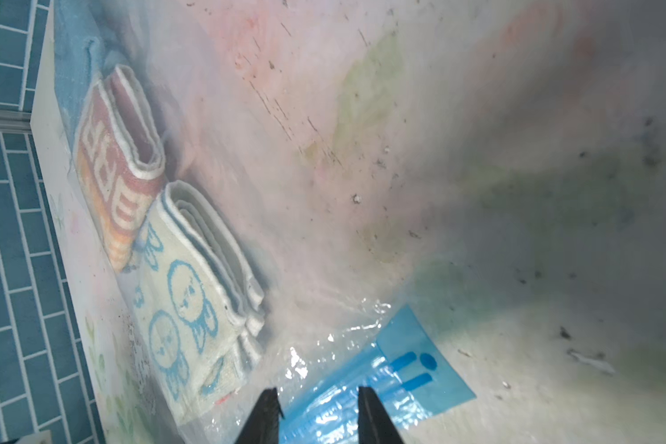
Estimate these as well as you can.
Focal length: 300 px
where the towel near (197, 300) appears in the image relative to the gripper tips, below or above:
Above.
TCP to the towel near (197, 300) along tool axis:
11 cm.
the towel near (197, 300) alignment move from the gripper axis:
8 cm left and 5 cm down.
